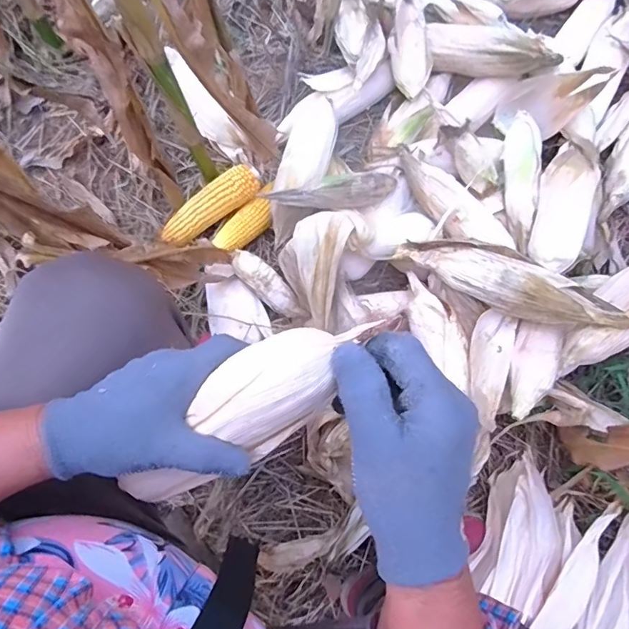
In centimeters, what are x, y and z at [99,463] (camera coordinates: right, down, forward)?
(-13.3, 9.3, 29.2)

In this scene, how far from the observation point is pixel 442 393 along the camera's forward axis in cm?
23.8

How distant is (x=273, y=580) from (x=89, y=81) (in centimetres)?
93.5

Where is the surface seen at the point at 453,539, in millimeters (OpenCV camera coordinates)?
(72, 116, 239)

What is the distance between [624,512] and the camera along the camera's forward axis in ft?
2.19

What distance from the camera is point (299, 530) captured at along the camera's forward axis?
2.458 feet

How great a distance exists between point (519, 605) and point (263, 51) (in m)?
1.06

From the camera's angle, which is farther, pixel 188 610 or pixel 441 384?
pixel 188 610

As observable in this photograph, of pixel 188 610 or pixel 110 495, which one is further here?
pixel 110 495

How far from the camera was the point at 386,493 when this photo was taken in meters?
0.24

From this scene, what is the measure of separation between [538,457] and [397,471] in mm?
641

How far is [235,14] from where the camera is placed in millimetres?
953

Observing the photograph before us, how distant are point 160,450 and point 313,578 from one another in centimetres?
56.9

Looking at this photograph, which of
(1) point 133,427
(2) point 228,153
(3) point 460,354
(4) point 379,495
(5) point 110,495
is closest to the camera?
(4) point 379,495

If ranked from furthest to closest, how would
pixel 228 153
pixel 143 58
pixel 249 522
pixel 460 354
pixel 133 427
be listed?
pixel 228 153, pixel 249 522, pixel 460 354, pixel 143 58, pixel 133 427

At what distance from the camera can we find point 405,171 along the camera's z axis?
78.7 cm

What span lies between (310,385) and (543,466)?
0.66 metres

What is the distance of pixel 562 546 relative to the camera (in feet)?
2.16

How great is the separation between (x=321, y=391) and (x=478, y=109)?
29.96 inches

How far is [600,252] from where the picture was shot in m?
0.82

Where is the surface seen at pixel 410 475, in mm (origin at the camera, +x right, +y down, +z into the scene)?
(48, 80, 231)

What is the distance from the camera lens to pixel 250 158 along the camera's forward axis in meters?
0.85

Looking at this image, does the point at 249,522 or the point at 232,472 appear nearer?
the point at 232,472
